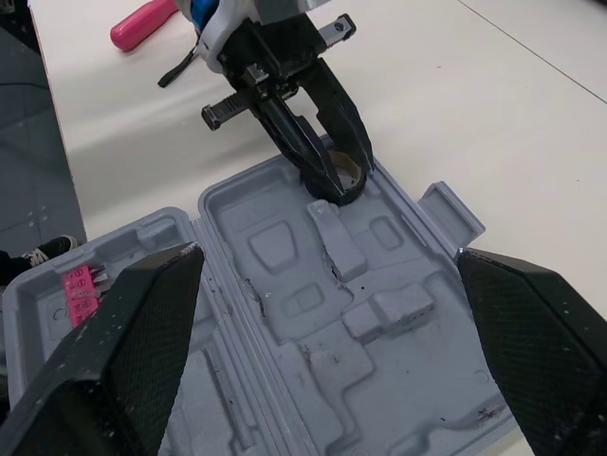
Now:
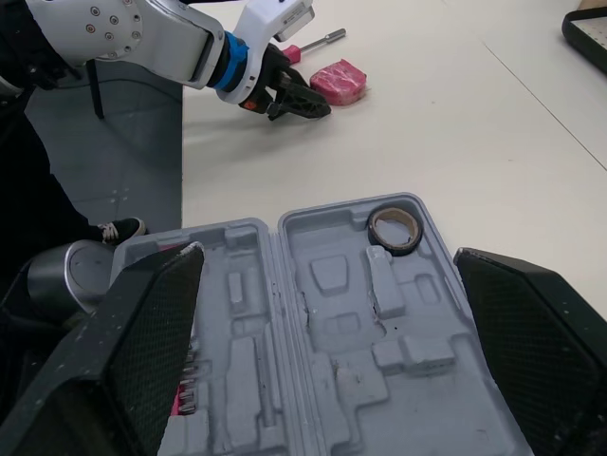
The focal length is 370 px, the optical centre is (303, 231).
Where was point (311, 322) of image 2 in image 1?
[266, 309]
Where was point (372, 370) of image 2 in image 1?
[349, 344]
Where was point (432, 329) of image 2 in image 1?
[402, 276]
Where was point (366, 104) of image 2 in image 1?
hidden
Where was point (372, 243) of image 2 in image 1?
[312, 199]
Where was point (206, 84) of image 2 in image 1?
moved
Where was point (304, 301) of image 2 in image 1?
[252, 289]
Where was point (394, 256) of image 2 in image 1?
[340, 206]
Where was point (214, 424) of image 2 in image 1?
out of view
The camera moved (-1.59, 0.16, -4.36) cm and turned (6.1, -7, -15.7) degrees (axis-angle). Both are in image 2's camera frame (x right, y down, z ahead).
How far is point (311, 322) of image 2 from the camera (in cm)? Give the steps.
In image 1: (266, 309)
Lens distortion: small
Without the rotation = (266, 309) rotated by (-6.1, 7, 15.7) degrees = (285, 343)
Parallax in x = 285 − 311 = -26 px
Pixels from centre = 285 − 303 = -18 px
Depth = (focal length × move right − pixels from centre × move ahead) ÷ parallax = (370 × (-1.59) − (-18) × (-4.36)) ÷ (-26) = (-588.3 − 78.48) ÷ (-26) = -666.78 ÷ (-26) = 25.6 cm
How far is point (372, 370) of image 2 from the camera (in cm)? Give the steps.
In image 1: (349, 344)
Lens distortion: small
Without the rotation = (349, 344) rotated by (-6.1, 7, 15.7) degrees = (358, 406)
Parallax in y = 406 − 370 = 36 px
Pixels from centre = 406 − 231 = 175 px
Depth = (focal length × move down − pixels from centre × move ahead) ÷ parallax = (370 × 0.16 − 175 × (-4.36)) ÷ 36 = (59.2 − (-763)) ÷ 36 = 822.2 ÷ 36 = 22.8 cm
